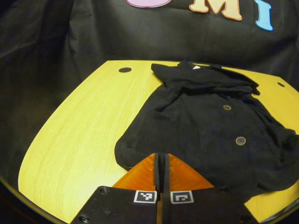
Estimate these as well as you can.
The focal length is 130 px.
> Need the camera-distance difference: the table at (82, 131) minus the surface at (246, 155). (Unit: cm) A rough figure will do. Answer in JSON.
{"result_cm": 7}
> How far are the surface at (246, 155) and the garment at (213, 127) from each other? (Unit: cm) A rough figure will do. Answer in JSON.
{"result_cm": 9}
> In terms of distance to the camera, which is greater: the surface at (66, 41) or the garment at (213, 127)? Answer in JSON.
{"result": "surface at (66, 41)"}
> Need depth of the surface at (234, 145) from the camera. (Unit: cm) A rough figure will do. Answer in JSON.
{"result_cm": 20}
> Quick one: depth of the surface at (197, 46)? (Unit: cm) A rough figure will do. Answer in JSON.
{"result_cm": 57}
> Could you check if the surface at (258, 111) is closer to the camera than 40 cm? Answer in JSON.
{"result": true}
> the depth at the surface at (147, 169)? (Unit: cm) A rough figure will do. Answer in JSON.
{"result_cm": 11}
